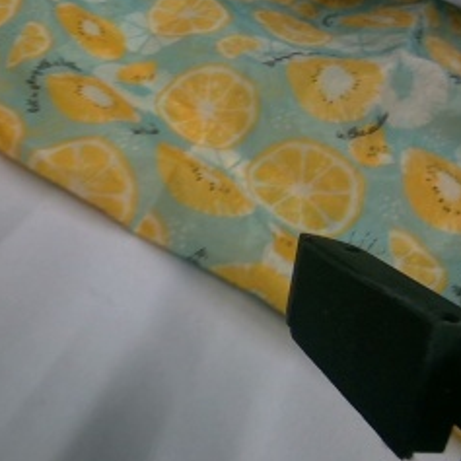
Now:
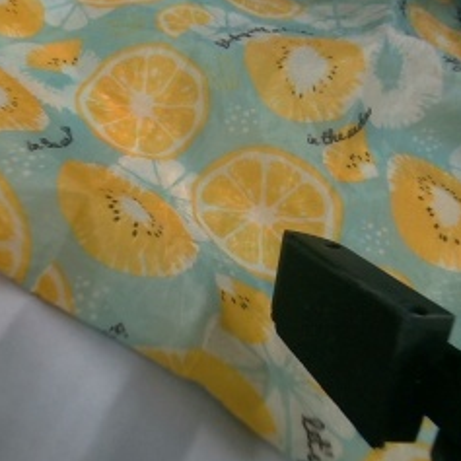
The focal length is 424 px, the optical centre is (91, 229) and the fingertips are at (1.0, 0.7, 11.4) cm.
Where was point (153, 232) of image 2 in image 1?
[224, 189]
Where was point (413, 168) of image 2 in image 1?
[423, 158]
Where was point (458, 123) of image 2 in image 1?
out of view
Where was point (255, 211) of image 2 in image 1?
[296, 186]
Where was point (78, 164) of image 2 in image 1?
[167, 145]
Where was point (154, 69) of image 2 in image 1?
[215, 82]
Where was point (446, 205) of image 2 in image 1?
[449, 185]
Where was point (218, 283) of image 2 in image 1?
[271, 227]
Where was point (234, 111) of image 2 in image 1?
[278, 113]
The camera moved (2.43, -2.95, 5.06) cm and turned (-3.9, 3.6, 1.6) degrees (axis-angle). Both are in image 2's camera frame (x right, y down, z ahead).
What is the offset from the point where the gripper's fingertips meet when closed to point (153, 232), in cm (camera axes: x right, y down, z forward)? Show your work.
Match in image 1: (224, 189)
Lens distortion: small
Corrected for the turn = (224, 189) rotated by (3.9, -3.6, -1.6) degrees = (195, 157)
Parallax in y = 157 - 232 = -75 px
Pixels from centre = 157 - 229 = -72 px
Depth = (focal length * move down - pixels from centre * move ahead) / parallax = (424 * (-2.95) - (-72) * 5.06) / (-75) = (-1250.8 - (-364.32)) / (-75) = -886.48 / (-75) = 11.8 cm
Right of the camera = (x - centre x) * depth / focal length = (153 - 91) * 11.8 / 424 = 1.7 cm
Down from the camera = (y - centre y) * depth / focal length = (232 - 229) * 11.8 / 424 = 0.1 cm
Offset = (right, down, depth) - fingertips = (1.7, 0.1, 11.8) - (1.0, 0.7, 11.4) = (0.7, -0.6, 0.4) cm
Is that point where the fingertips would close? maybe
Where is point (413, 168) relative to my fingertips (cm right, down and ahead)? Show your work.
Match in image 1: (423, 158)
Lens distortion: small
Corrected for the turn = (423, 158) rotated by (3.9, -3.6, -1.6) degrees = (384, 123)
Parallax in y = 123 - 168 = -45 px
Pixels from centre = 123 - 229 = -106 px
Depth = (focal length * move down - pixels from centre * move ahead) / parallax = (424 * (-2.95) - (-106) * 5.06) / (-45) = (-1250.8 - (-536.36)) / (-45) = -714.44 / (-45) = 15.9 cm
Right of the camera = (x - centre x) * depth / focal length = (413 - 91) * 15.9 / 424 = 12.1 cm
Down from the camera = (y - centre y) * depth / focal length = (168 - 229) * 15.9 / 424 = -2.3 cm
Offset = (right, down, depth) - fingertips = (12.1, -2.3, 15.9) - (1.0, 0.7, 11.4) = (11.1, -3.0, 4.5) cm
Is that point where the fingertips would close? no
